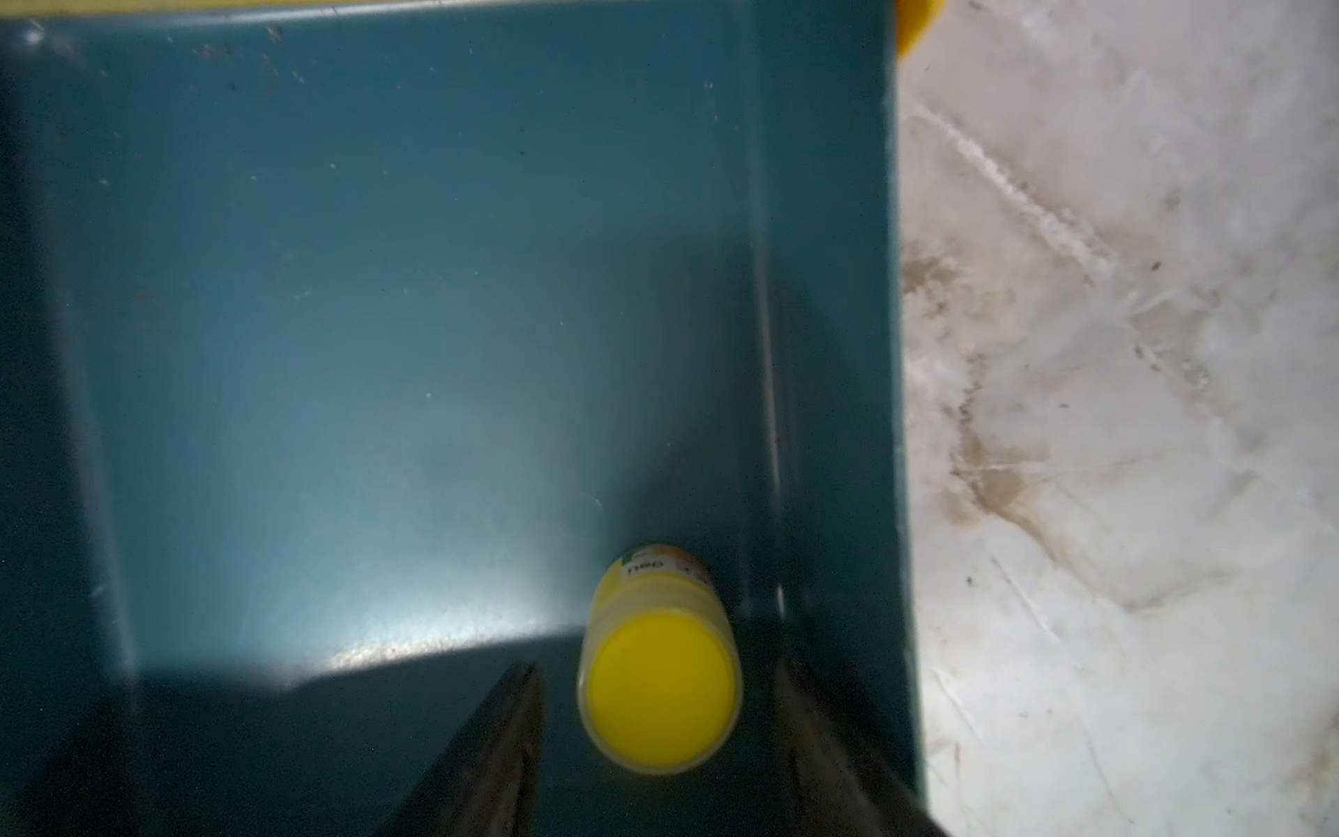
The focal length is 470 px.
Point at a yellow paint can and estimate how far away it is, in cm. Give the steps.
Pixel: (657, 675)
Edge pixels: (580, 659), (738, 659)
Span in the image = 738 - 580 = 158 px
Physical span ≈ 3.2 cm
Depth = focal length * physical span / span in the image = 470 * 3.2 / 158 = 9.5 cm
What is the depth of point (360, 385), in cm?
12.3
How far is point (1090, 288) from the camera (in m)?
0.129
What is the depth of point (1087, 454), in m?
0.131
